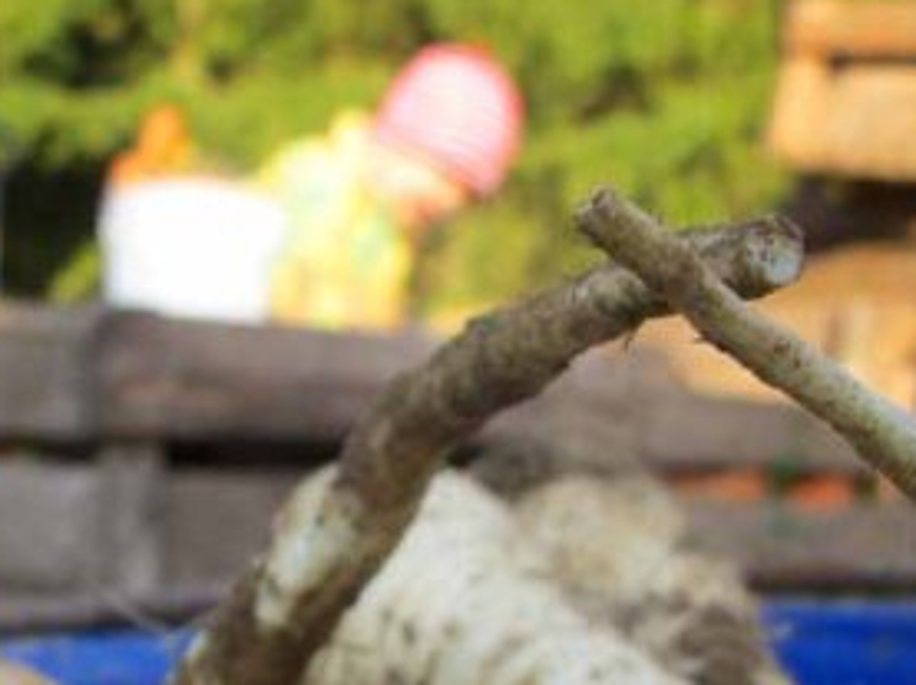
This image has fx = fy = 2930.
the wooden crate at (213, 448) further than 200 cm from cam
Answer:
yep
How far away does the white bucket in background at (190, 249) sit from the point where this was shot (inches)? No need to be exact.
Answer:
Approximately 142 in.
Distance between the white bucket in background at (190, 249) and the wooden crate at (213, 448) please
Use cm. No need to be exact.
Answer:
It comes to 35 cm.
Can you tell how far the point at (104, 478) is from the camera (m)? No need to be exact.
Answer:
Roughly 3.20 m.
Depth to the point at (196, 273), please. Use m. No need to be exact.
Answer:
I'd say 3.62 m.
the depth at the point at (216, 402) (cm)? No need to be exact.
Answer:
Depth: 321 cm.
